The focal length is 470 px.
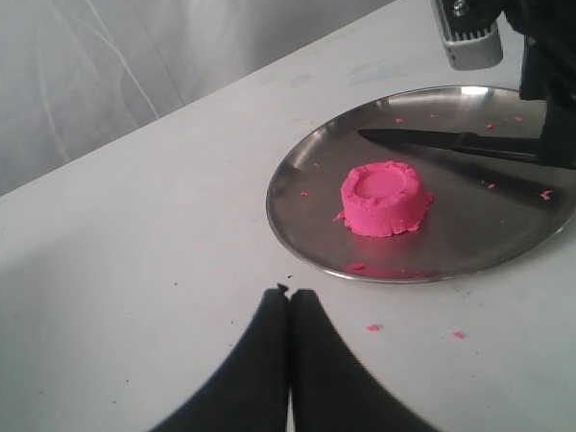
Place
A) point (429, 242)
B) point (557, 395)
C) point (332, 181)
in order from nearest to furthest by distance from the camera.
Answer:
1. point (557, 395)
2. point (429, 242)
3. point (332, 181)

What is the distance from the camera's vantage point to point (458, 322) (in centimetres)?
28.3

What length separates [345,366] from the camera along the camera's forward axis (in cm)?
8.2

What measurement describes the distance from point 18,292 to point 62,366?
0.144 meters

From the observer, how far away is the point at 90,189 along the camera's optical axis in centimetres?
61.2

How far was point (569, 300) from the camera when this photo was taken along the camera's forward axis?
271mm

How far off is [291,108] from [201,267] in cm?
28.3

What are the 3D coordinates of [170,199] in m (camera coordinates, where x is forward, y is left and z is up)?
(0.518, 0.129, 0.019)

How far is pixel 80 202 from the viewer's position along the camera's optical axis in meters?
0.591

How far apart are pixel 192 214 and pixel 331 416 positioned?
423mm

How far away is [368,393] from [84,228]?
519 millimetres

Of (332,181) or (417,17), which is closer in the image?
(332,181)

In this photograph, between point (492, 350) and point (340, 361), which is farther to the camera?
point (492, 350)

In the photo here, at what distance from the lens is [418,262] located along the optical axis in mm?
327

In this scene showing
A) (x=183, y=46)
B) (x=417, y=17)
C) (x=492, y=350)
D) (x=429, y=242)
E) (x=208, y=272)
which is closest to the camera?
(x=492, y=350)

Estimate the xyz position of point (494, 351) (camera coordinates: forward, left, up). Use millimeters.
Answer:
(261, -111, -73)

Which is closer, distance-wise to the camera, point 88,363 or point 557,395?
point 557,395

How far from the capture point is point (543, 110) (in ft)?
1.325

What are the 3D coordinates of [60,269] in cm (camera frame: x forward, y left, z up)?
(47.9, 22.8, -5.3)

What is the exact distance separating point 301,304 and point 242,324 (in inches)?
9.50

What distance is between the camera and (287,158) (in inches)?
18.34

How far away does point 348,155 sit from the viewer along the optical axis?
0.458 meters

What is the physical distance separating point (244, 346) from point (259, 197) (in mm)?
374
